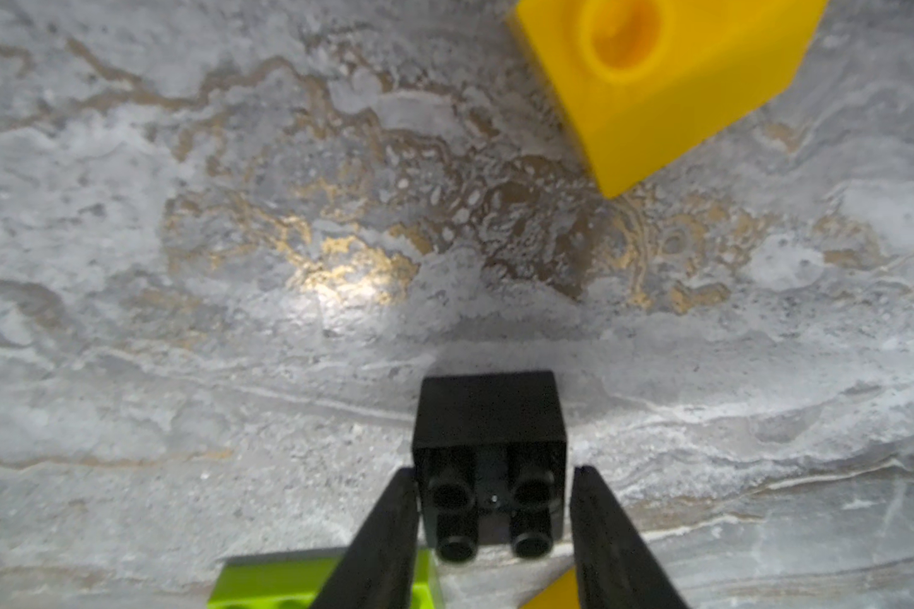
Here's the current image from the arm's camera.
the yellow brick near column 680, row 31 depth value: 4.8 centimeters
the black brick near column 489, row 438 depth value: 8.6 centimeters
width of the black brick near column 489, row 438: 3.1 centimeters
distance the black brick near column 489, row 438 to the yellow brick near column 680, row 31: 7.4 centimeters
